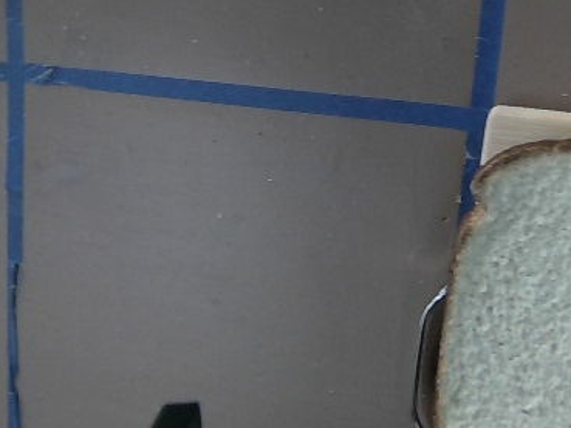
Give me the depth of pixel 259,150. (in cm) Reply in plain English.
From the lens, pixel 259,150 is about 34.1 cm away.
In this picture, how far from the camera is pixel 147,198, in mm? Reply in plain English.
The distance from the camera to pixel 147,198 is 369 mm.
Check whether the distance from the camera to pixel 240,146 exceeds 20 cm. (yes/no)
yes
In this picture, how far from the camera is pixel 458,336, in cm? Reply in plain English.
From where the picture was taken, pixel 458,336 is about 29.9 cm away.
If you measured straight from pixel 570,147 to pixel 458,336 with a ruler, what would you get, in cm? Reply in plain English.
Taking depth into account, pixel 570,147 and pixel 458,336 are 9.1 cm apart.
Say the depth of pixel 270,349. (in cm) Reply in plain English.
Pixel 270,349 sits 36.3 cm from the camera.
